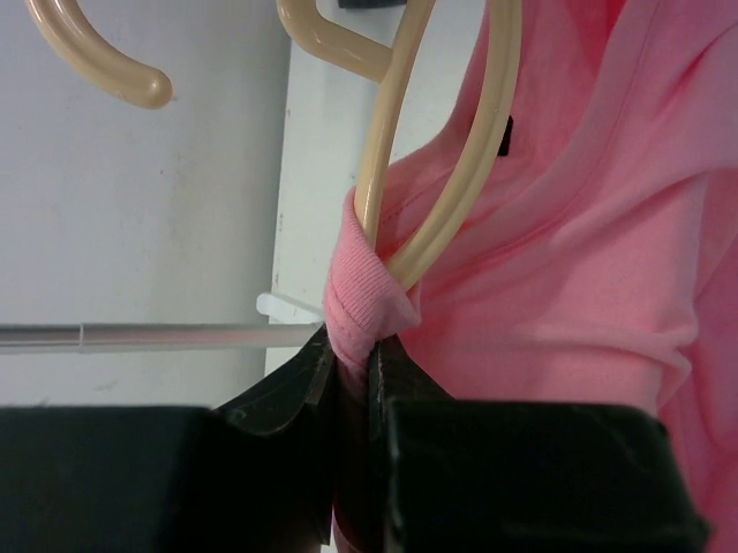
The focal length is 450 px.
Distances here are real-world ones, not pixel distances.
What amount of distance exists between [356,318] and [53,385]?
612 mm

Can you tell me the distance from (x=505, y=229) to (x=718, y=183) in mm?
102

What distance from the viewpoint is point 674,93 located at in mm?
185

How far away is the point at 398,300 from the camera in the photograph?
0.117 metres

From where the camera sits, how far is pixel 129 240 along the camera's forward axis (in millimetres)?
598

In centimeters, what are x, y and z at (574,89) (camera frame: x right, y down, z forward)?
(8.4, -7.5, 18.2)

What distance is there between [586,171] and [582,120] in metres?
0.020

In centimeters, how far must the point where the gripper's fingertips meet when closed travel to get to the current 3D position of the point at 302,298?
44.8

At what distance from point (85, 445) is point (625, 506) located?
38 millimetres

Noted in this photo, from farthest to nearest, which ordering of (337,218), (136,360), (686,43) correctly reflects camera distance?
(136,360), (337,218), (686,43)

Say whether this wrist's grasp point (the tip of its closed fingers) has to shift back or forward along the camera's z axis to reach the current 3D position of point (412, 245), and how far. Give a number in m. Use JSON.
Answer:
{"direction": "back", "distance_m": 0.026}

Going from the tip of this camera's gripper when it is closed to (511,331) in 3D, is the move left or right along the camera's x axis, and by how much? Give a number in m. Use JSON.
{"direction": "right", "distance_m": 0.064}

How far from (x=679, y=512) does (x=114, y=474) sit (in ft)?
0.127

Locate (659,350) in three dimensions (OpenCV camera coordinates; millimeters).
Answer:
(119, 31, 183)

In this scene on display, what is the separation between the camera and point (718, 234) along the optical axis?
199 mm

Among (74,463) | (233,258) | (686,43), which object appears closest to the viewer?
(74,463)

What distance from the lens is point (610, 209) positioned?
0.184 metres

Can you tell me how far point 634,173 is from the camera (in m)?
0.185

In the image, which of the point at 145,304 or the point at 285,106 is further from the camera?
the point at 285,106

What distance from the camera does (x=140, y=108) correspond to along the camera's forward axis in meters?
0.591

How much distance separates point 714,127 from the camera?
0.181 meters

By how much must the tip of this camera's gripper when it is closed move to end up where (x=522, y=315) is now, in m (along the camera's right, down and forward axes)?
(0.069, 0.000, 0.034)

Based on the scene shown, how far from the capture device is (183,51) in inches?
24.27

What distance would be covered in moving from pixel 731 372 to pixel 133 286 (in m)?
0.630

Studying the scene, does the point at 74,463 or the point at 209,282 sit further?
the point at 209,282

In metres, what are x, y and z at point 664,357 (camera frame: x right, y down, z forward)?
(0.123, 0.034, 0.184)

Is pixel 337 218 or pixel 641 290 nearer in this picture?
pixel 641 290
